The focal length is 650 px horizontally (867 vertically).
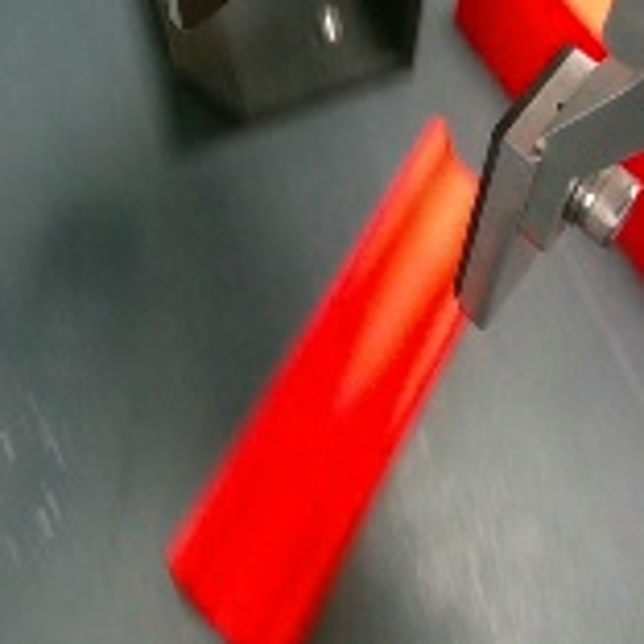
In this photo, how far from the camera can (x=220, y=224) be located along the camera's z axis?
0.815 feet

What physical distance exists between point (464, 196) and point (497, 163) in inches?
4.87

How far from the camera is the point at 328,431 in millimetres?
200

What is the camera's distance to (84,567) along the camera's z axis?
0.200m

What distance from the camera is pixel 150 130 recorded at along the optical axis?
26.5cm

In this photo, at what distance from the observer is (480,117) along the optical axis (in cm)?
27.2

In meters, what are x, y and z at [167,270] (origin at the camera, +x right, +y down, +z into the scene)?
(-0.058, -0.015, 0.240)

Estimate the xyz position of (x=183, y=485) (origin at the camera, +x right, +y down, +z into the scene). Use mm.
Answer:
(-45, 39, 211)

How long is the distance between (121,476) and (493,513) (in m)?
0.119

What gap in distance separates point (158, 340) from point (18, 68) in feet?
0.421

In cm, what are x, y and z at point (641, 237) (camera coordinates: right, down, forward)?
(11.7, -2.3, 23.6)

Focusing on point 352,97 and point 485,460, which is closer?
point 485,460

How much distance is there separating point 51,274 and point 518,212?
0.597ft

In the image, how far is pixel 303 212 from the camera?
251 mm

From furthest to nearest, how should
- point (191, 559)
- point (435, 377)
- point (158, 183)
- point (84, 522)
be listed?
point (158, 183) → point (435, 377) → point (84, 522) → point (191, 559)

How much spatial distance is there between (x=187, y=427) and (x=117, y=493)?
1.06 inches

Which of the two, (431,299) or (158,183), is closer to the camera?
(431,299)

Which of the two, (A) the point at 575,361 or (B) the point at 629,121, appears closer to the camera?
(B) the point at 629,121

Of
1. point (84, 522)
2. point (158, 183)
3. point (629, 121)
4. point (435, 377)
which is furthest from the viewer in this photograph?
point (158, 183)

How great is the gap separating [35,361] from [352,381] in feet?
0.369

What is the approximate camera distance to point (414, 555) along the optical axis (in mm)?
205

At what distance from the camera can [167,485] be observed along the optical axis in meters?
0.211

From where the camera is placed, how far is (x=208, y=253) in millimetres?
243
